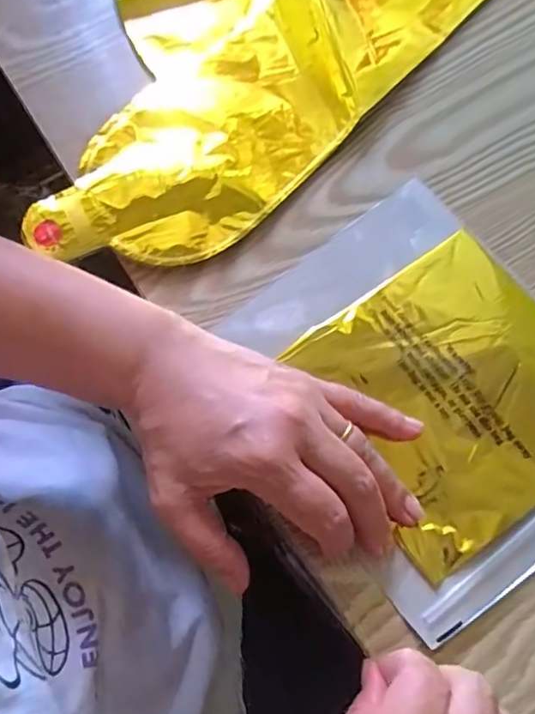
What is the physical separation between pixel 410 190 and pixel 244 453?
0.198 metres

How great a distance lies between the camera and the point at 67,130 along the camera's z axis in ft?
1.151

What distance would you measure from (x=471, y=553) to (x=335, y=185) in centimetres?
21.5

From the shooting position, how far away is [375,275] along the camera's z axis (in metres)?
0.325

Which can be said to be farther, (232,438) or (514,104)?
(514,104)

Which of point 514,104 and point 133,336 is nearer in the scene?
point 133,336

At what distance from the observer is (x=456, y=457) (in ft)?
0.959

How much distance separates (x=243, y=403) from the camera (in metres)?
0.245

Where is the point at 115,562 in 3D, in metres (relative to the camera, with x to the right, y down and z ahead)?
(-0.095, 0.128, 0.327)

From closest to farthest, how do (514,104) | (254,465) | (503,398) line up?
(254,465) < (503,398) < (514,104)

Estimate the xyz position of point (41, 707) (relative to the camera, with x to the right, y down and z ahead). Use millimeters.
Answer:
(-89, 139, 201)

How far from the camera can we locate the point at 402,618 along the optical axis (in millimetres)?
267

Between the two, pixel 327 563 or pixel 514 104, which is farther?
pixel 514 104

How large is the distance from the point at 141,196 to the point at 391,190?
0.474 ft

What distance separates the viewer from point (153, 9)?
1.227ft

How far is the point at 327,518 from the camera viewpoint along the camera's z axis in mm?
237

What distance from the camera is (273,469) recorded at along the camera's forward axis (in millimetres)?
230

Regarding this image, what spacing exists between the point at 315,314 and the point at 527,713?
0.218m

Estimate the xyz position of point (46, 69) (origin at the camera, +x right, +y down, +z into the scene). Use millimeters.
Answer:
(-143, -179, 367)

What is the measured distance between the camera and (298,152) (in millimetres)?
347

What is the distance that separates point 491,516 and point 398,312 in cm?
11.3

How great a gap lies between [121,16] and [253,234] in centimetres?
17.4

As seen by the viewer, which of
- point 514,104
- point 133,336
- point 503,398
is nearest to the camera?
point 133,336
